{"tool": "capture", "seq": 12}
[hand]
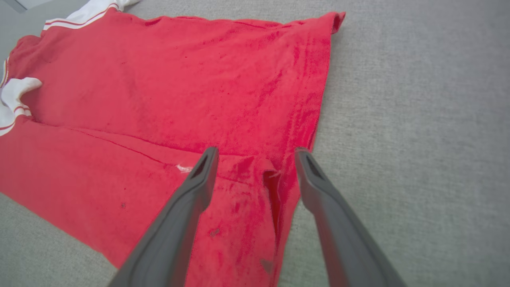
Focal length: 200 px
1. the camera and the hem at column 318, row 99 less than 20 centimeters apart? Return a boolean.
True
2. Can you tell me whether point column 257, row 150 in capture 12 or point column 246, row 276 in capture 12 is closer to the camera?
point column 246, row 276 in capture 12
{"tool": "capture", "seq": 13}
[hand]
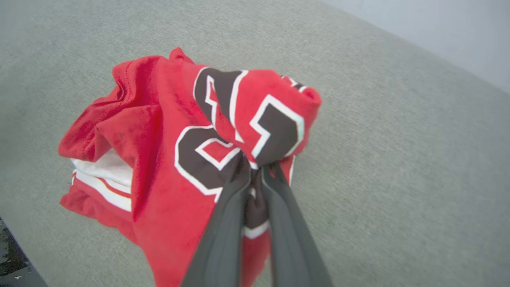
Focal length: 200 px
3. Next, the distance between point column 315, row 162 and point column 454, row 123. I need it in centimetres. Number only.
17.5
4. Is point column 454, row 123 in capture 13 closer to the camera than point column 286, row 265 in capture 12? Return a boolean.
False
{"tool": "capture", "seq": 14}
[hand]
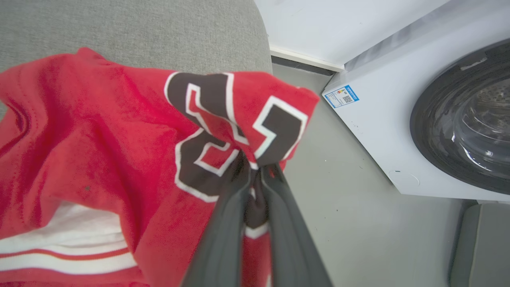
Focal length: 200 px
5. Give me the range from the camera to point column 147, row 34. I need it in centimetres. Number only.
18.5
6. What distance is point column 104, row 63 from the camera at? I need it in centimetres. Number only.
15.4
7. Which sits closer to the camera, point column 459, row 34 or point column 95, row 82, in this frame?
point column 95, row 82
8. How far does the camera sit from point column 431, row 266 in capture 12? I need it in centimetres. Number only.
10.4
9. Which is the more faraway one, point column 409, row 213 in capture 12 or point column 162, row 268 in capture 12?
point column 409, row 213 in capture 12
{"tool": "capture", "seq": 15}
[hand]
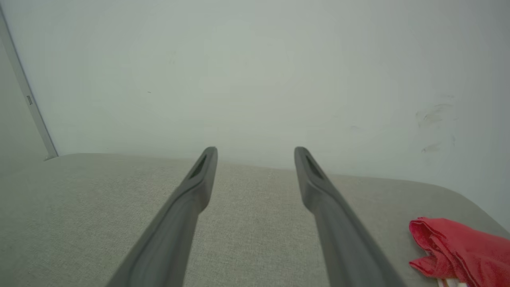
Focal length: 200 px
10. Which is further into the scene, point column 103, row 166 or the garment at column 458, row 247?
point column 103, row 166
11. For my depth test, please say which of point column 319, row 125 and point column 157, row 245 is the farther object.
point column 319, row 125
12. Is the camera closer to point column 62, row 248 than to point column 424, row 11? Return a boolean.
True
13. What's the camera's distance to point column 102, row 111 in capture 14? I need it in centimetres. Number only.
14.9
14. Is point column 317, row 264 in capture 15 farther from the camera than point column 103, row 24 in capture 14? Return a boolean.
True
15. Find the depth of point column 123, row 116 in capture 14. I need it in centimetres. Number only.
14.9
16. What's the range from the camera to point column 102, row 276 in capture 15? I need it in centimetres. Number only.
22.9
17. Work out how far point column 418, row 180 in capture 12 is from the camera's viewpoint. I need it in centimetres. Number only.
12.0
